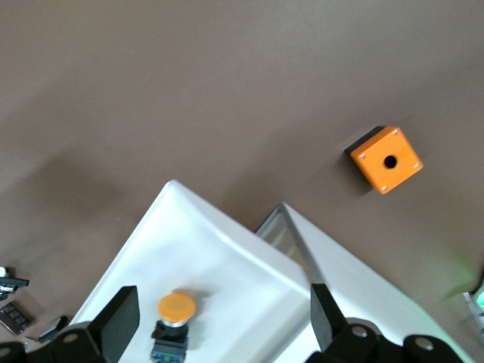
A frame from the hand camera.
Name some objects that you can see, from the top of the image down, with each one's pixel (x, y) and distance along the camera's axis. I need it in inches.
- orange box: [385, 156]; 17.3 in
- yellow push button: [175, 308]; 11.7 in
- black electronic part: [57, 326]; 22.7 in
- black electronic part: [171, 343]; 11.9 in

